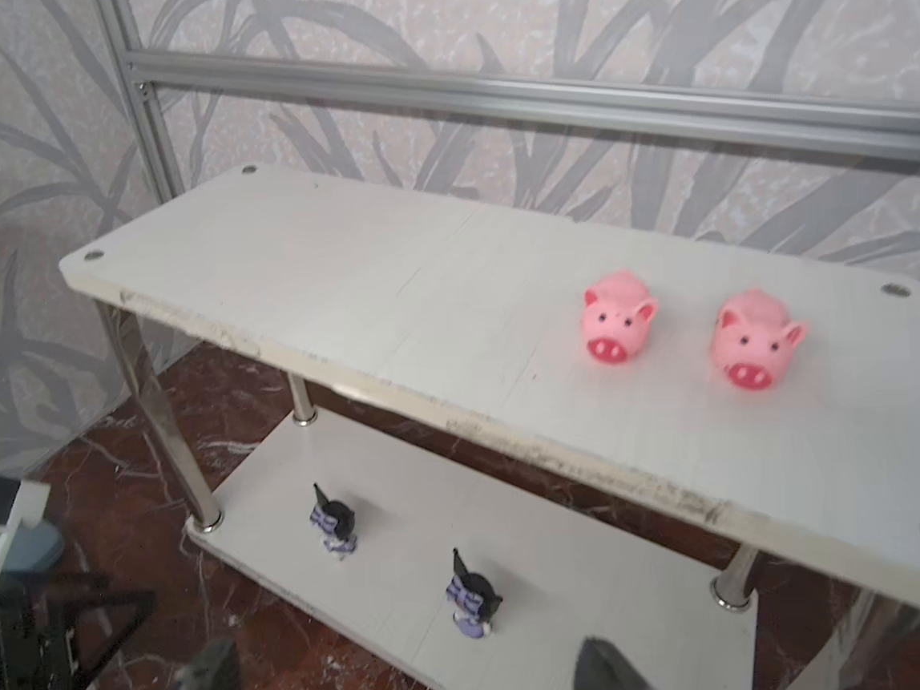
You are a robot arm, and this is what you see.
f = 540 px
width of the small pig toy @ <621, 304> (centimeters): 3.5
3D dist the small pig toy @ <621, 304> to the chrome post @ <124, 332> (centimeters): 35.3
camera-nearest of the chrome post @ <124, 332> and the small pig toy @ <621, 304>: small pig toy
